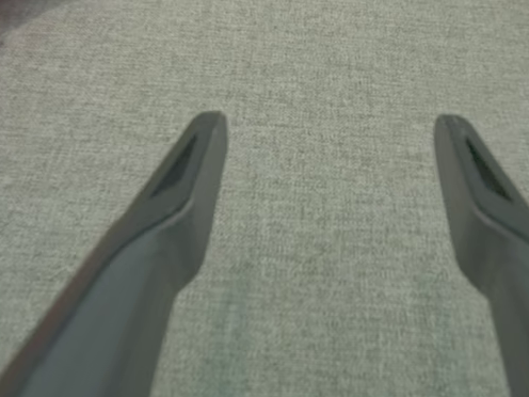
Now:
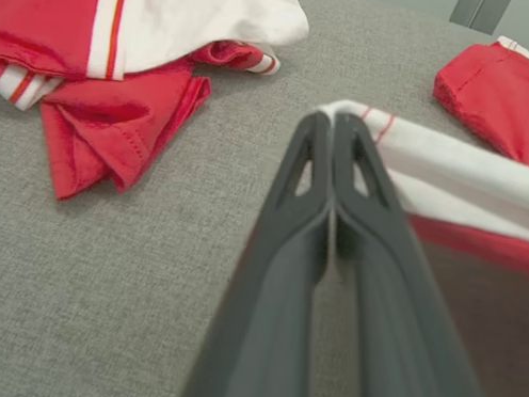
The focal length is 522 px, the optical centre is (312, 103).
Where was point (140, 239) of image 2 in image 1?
out of view
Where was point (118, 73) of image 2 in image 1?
out of view
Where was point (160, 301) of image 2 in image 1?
out of view
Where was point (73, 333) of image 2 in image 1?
out of view
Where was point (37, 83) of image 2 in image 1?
out of view
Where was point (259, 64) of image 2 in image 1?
out of view
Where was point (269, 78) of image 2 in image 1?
out of view
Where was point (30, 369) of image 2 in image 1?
out of view
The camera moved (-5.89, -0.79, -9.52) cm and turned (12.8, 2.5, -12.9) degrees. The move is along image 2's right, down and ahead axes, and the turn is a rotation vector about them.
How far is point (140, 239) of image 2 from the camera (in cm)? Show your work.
In image 1: out of view, so can't triangulate
Depth by eye ≈ 20.5 cm
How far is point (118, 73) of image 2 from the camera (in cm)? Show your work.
In image 1: out of view, so can't triangulate
Depth by eye ≈ 24.5 cm
